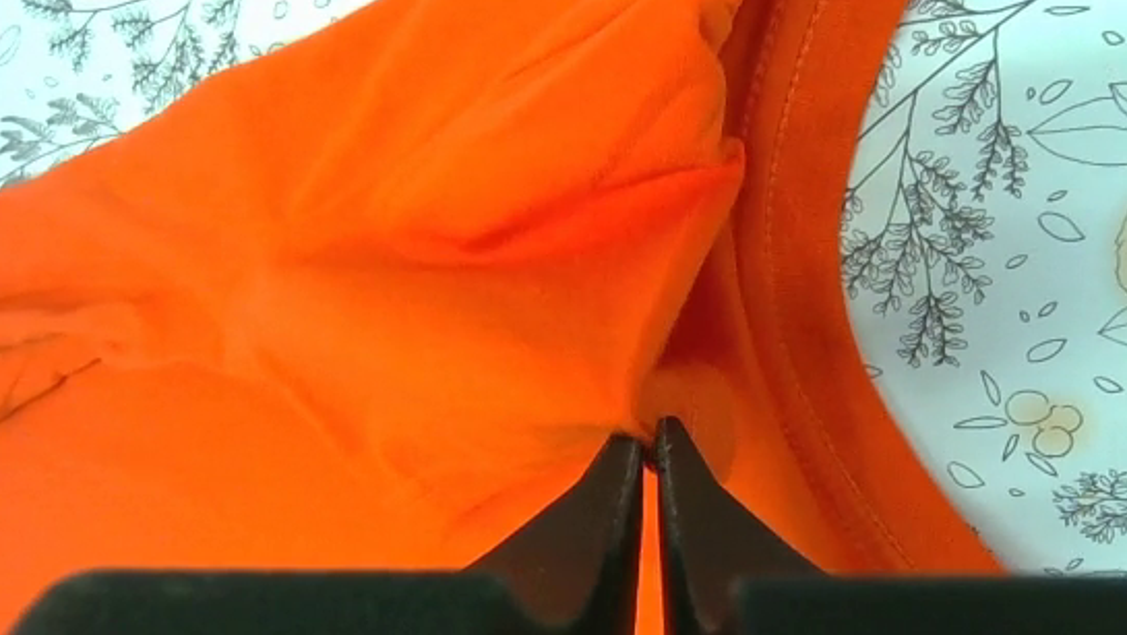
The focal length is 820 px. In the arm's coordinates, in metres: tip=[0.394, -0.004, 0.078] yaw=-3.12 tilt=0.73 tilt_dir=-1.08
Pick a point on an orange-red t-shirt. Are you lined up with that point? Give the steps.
Orange-red t-shirt: pixel (327, 321)
Where the gripper would land if lowered vertically: (729, 365)
Error right in the image ~ -0.112 m
Error up in the image ~ 0.003 m
Image right, in the arm's axes = (cos(yaw), sin(yaw)) = (cos(-3.12), sin(-3.12)) = (-1.000, -0.022)
Image up, in the arm's axes = (-sin(yaw), cos(yaw)) = (0.022, -1.000)
Move = error right * image right + error up * image up = -0.112 * (-1.000, -0.022) + 0.003 * (0.022, -1.000) = (0.112, -0.001) m
Goal = tip + move = (0.394, -0.004) + (0.112, -0.001) = (0.506, -0.005) m
Distance to move = sqrt(0.112**2 + (-0.001)**2) = 0.112 m
Lined up (within 0.02 m)? 0.112 >= 0.02, so no
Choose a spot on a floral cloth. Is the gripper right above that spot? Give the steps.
Floral cloth: pixel (1080, 226)
Where the gripper would land if lowered vertically: (729, 365)
Error right in the image ~ 0.073 m
Error up in the image ~ 0.034 m
Image right, in the arm's axes = (cos(yaw), sin(yaw)) = (cos(-3.12), sin(-3.12)) = (-1.000, -0.022)
Image up, in the arm's axes = (-sin(yaw), cos(yaw)) = (0.022, -1.000)
Move = error right * image right + error up * image up = 0.073 * (-1.000, -0.022) + 0.034 * (0.022, -1.000) = (-0.072, -0.036) m
Goal = tip + move = (0.394, -0.004) + (-0.072, -0.036) = (0.322, -0.040) m
Distance to move = sqrt((-0.072)**2 + (-0.036)**2) = 0.080 m
Lined up (within 0.02 m)? 0.080 >= 0.02, so no
